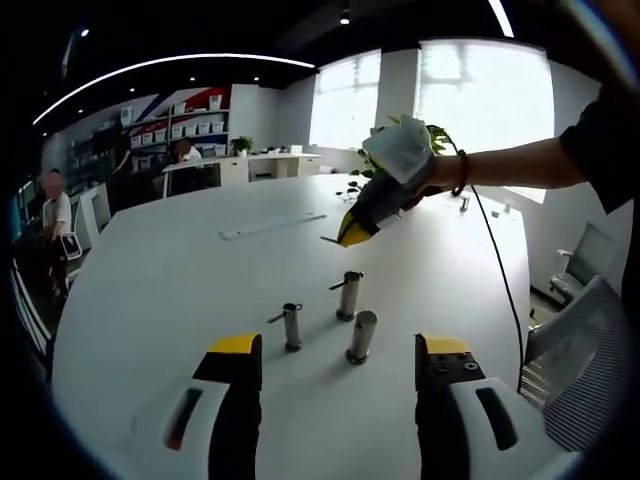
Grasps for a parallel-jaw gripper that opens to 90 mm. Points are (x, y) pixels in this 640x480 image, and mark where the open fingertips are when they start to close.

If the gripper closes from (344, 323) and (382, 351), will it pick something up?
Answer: Yes

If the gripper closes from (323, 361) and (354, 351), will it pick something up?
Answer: No

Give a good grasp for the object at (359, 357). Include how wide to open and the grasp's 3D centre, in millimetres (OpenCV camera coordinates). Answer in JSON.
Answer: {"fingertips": [[342, 332], [380, 342]], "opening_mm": 41, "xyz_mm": [28, 95, 199]}

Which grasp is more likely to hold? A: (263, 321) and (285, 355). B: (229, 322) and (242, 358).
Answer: A

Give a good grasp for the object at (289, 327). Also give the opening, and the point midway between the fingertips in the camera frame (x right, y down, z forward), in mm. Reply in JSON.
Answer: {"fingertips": [[272, 315], [307, 344]], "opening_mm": 54, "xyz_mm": [-46, 88, 203]}

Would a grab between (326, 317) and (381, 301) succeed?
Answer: No

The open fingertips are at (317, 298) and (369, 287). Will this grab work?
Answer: Yes

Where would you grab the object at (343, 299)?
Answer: [[339, 281], [357, 312]]

